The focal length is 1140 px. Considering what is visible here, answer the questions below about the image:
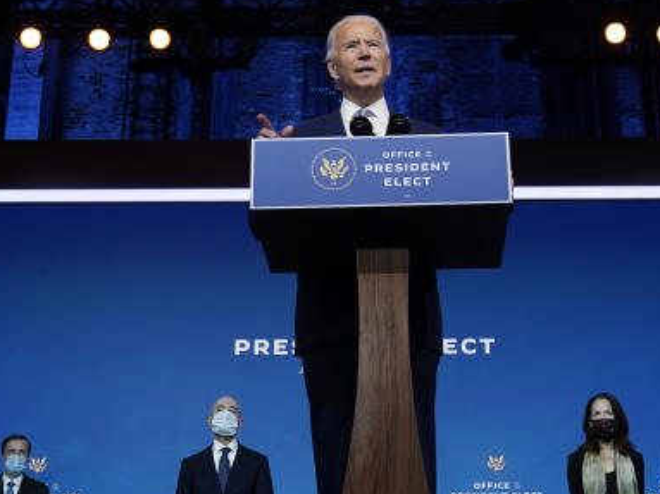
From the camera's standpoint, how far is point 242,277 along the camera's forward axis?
8.56 m

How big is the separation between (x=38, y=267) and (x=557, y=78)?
19.4ft

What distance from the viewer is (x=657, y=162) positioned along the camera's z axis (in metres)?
8.64

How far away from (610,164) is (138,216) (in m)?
3.61

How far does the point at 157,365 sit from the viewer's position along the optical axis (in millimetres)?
8424

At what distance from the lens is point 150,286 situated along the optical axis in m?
8.56

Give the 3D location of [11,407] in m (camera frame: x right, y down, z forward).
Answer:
(-2.30, 1.15, 8.41)

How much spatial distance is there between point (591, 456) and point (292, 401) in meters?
3.21

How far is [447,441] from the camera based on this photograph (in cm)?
816

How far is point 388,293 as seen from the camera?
2546 mm

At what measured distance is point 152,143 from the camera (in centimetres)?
890

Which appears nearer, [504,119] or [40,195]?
[40,195]

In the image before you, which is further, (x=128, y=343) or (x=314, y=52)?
(x=314, y=52)

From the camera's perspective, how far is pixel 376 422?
97.5 inches

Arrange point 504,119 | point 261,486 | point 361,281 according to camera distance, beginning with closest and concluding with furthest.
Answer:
point 361,281 → point 261,486 → point 504,119

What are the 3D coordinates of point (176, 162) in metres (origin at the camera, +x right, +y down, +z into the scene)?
(-1.18, -0.65, 8.80)

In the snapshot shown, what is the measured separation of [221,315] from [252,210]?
19.9 feet

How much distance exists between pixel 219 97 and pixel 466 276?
447 centimetres

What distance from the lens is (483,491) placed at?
26.1ft

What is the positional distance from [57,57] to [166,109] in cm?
135

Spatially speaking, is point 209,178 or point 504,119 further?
point 504,119

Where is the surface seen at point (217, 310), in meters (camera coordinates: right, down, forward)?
(-0.82, 0.47, 8.50)

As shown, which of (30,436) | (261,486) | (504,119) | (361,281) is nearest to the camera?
(361,281)
